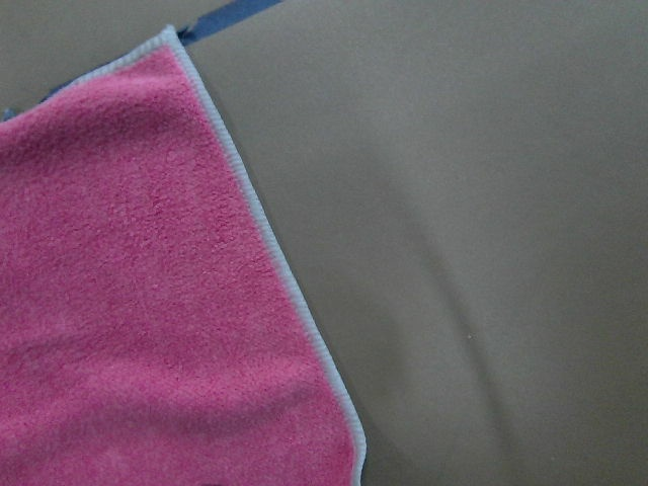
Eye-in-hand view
<question>Under 54 centimetres from the camera, the point at (x=49, y=34)?</question>
<answer>yes</answer>
<question>I'd like the distance from the camera to the point at (x=380, y=374). Answer in a sentence.</question>
<answer>Looking through the camera, the point at (x=380, y=374) is about 22.0 centimetres away.</answer>
<question>What's the distance to the point at (x=153, y=313) from the camera position? Answer in a sentence.</question>
<answer>The point at (x=153, y=313) sits 22.2 centimetres from the camera.</answer>
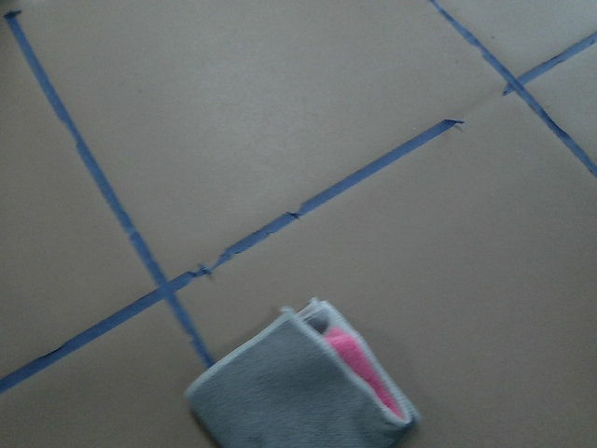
<question>Under 23 centimetres from the camera, the point at (x=548, y=297)?</question>
<answer>no</answer>
<question>I'd like the distance from the camera to the point at (x=209, y=413). Answer in a sentence.</question>
<answer>Looking through the camera, the point at (x=209, y=413) is about 32.7 centimetres away.</answer>
<question>What's the distance to the point at (x=79, y=409) from the camera position? Answer in a sentence.</question>
<answer>The point at (x=79, y=409) sits 32.8 centimetres from the camera.</answer>
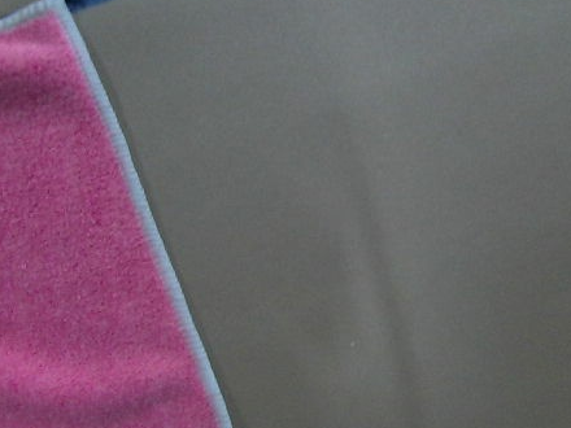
<question>Under 39 centimetres from the camera, the point at (x=214, y=175)?</question>
<answer>yes</answer>
<question>I'd like the distance from the camera to the point at (x=79, y=315). Answer in a sentence.</question>
<answer>Looking through the camera, the point at (x=79, y=315) is about 26.9 centimetres away.</answer>
<question>What's the distance to the point at (x=129, y=215) from the camera position? Answer in a sentence.</question>
<answer>The point at (x=129, y=215) sits 26.8 centimetres from the camera.</answer>
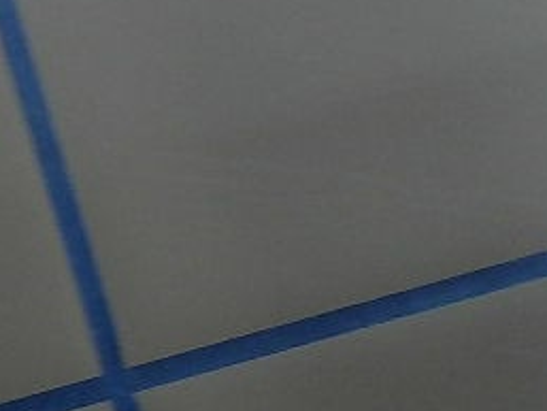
<question>Under 60 centimetres from the camera, the point at (x=196, y=356)?</question>
<answer>yes</answer>
<question>I'd like the distance from the camera to the point at (x=262, y=207). Answer in a sentence.</question>
<answer>Looking through the camera, the point at (x=262, y=207) is about 35.6 centimetres away.</answer>
<question>What's the distance to the point at (x=167, y=175) from the camera position? Answer in a sentence.</question>
<answer>The point at (x=167, y=175) sits 35.3 centimetres from the camera.</answer>
